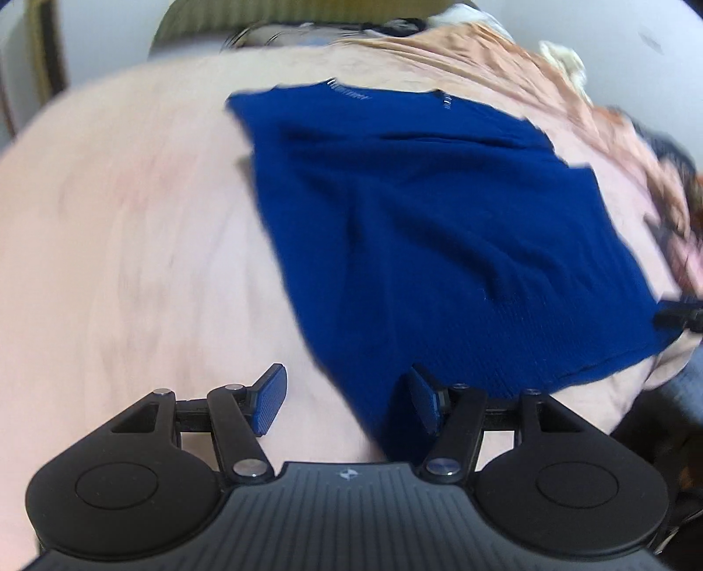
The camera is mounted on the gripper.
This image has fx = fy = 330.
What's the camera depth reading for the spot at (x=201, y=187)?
about 243 millimeters
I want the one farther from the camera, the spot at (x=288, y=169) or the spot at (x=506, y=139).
the spot at (x=506, y=139)
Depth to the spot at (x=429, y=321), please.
about 183 millimeters
